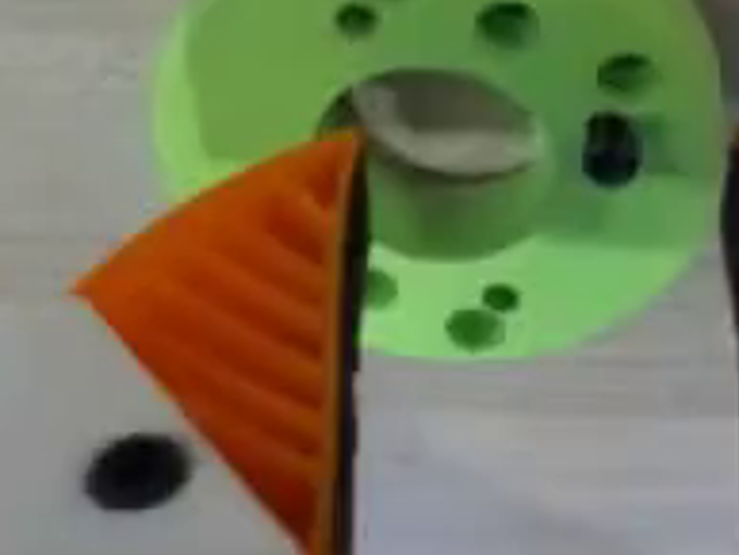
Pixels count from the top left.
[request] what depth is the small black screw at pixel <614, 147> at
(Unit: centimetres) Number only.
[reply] 20.2
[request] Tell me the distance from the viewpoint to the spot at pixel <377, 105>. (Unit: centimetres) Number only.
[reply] 23.2
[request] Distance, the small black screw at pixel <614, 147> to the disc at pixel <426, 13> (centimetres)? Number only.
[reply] 3.4
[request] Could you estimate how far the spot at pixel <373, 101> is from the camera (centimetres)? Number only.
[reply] 23.1
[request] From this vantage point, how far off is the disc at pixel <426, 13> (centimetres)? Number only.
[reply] 19.7
